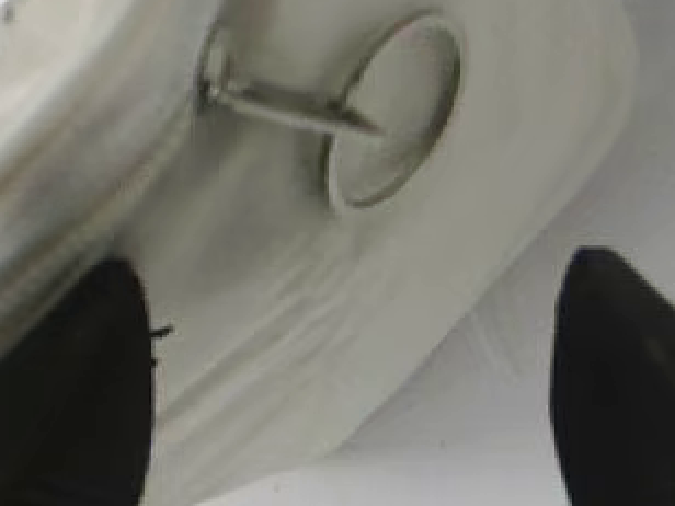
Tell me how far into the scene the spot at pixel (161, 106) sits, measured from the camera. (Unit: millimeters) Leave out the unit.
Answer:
98
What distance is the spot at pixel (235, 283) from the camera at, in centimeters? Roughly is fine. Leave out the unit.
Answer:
13
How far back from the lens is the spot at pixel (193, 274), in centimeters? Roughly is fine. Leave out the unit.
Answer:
12
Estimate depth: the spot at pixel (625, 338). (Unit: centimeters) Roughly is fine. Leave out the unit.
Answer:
10
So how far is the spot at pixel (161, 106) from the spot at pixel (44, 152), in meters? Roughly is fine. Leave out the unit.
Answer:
0.01
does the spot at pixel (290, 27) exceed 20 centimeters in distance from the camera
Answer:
No.
